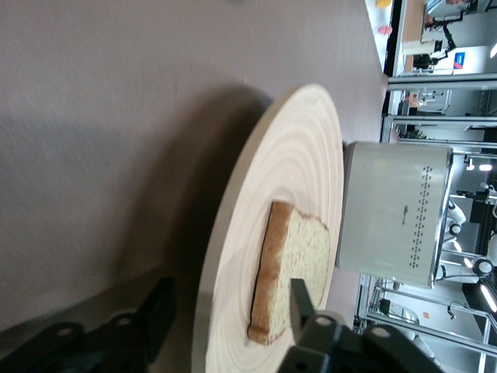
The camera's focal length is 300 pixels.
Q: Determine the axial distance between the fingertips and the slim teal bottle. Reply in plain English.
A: I can't tell, because I don't see any slim teal bottle.
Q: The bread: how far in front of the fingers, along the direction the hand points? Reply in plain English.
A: The bread is 3.5 inches ahead.
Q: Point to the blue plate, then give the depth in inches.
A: The camera can't see the blue plate from here.
